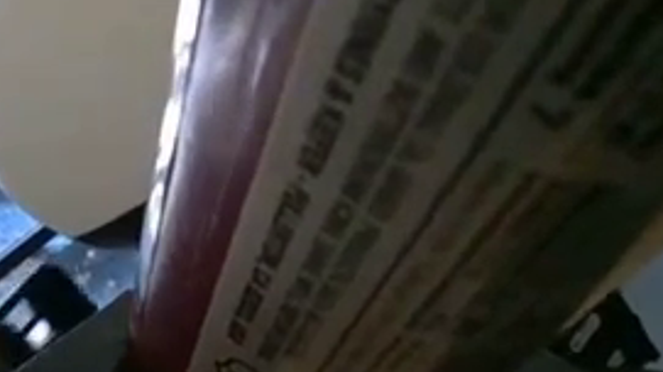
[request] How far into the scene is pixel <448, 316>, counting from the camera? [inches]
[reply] It's about 2.5 inches away.
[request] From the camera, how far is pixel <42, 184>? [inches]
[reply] Roughly 16.2 inches.
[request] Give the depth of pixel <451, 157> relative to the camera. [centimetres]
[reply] Estimated at 5.3 centimetres.
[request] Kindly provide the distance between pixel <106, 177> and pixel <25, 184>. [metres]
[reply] 0.046 metres or so.
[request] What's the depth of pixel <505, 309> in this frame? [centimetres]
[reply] The depth is 6.4 centimetres.
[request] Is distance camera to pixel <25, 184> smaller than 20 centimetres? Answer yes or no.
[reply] No
